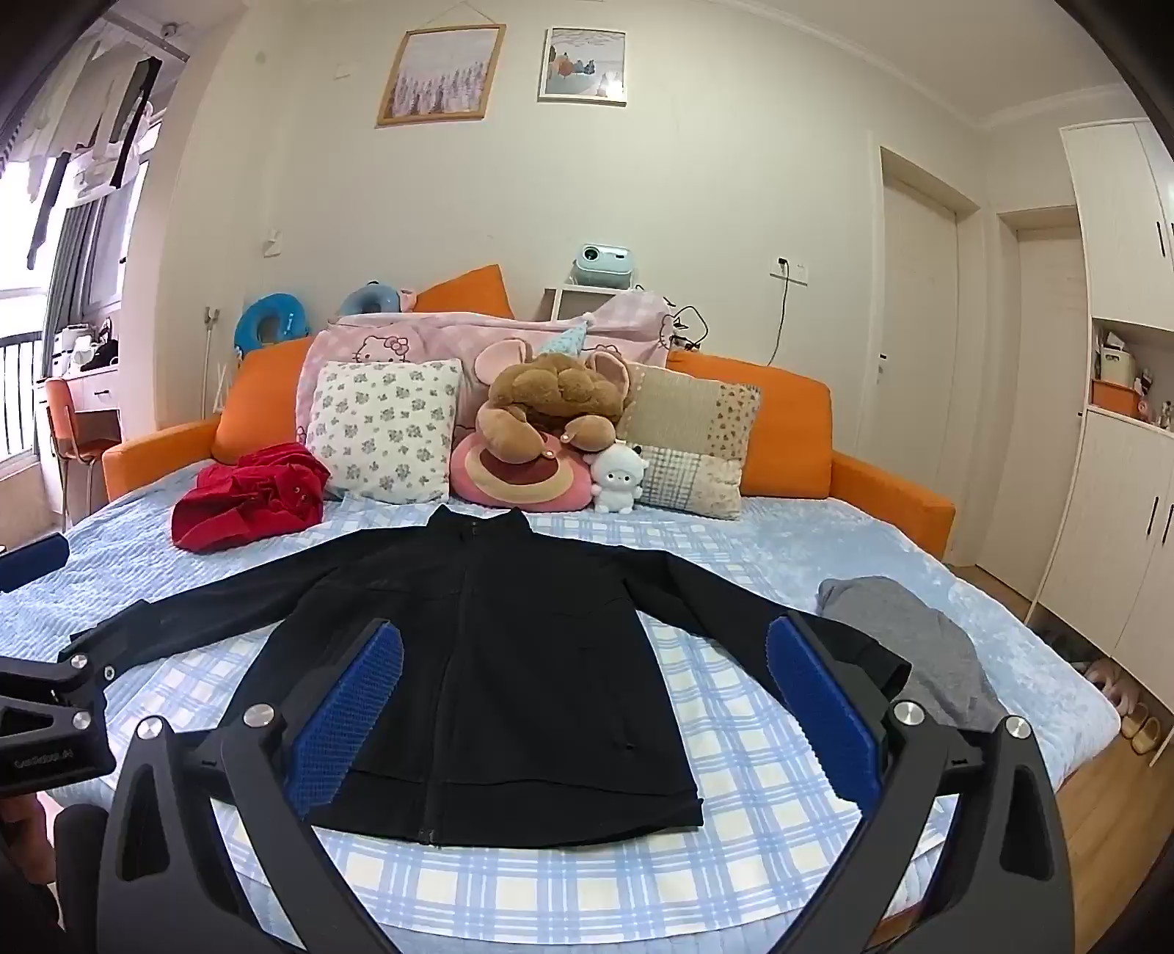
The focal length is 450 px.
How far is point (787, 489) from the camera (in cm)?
126.3
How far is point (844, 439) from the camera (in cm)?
164.6
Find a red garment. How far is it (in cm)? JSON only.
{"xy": [271, 494], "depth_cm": 79.0}
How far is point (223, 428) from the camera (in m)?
1.066
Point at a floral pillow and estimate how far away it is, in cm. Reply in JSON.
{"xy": [381, 419], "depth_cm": 99.1}
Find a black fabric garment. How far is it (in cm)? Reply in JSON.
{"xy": [527, 723], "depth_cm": 37.8}
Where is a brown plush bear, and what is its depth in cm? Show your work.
Position in the image: (560, 395)
Edge pixels: (486, 401), (624, 401)
Size in pixels = 624 − 486 = 138 px
Physical size ≈ 33.5 cm
Distance from the camera = focal length × physical size / size in pixels = 450 × 33.5 / 138 = 109.2 cm
